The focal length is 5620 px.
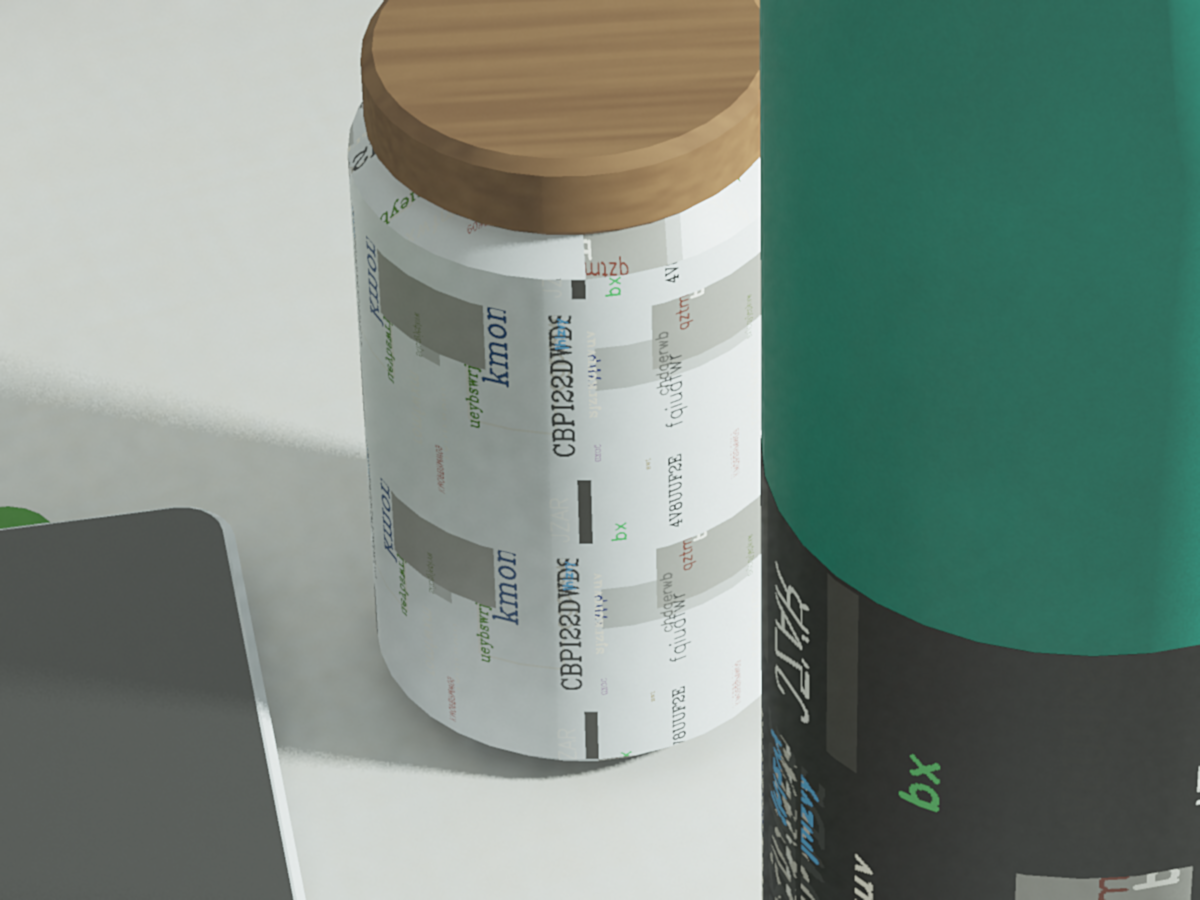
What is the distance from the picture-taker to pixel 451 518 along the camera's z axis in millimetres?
917

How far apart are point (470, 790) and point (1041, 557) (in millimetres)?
236

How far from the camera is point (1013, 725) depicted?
748 mm

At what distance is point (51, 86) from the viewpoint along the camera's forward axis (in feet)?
3.615

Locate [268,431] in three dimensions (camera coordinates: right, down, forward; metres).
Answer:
(-0.060, -0.003, 1.019)

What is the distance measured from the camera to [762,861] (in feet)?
2.696

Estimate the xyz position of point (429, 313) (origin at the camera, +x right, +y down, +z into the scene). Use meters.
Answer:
(-0.027, -0.022, 0.891)

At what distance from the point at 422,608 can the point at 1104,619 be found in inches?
8.82

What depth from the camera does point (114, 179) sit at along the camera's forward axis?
107.8 centimetres

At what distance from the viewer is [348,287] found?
105.1 centimetres

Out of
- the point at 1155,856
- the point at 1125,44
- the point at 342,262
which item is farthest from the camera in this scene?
the point at 342,262

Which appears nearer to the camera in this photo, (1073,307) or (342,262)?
(1073,307)

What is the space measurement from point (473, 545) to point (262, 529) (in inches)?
3.54

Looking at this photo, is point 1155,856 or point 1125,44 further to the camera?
point 1155,856

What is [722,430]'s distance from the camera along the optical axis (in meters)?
0.908

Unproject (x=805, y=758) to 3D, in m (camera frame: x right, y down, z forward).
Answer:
(0.029, 0.043, 0.780)

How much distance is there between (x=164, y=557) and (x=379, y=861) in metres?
0.077

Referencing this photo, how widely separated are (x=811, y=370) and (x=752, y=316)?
0.165m

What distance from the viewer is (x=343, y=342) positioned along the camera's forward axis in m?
1.039

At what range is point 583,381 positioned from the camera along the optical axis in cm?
89.0

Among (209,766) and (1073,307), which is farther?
(209,766)

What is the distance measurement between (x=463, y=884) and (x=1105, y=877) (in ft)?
0.620

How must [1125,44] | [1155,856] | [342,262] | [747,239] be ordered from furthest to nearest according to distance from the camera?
[342,262] → [747,239] → [1155,856] → [1125,44]
